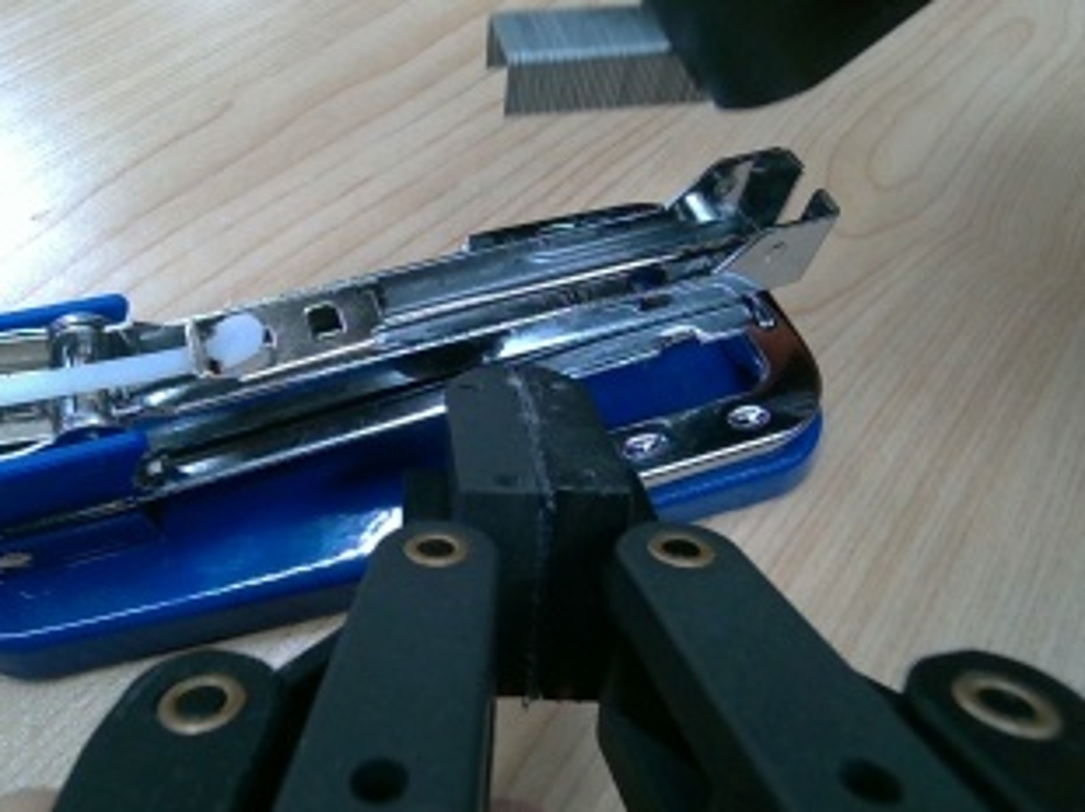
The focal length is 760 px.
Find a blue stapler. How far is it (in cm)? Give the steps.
Location: (159, 467)
Edges: (244, 308), (306, 613)
Size in pixels = sqrt((306 - 244)^2 + (613 - 308)^2) = 311 px
Actual size: about 4.3 cm
Distance = focal length * actual size / size in pixels = 760 * 4.3 / 311 = 10.5 cm
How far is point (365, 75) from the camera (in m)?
0.189
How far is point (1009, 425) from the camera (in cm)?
13.6
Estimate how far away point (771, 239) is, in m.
0.110
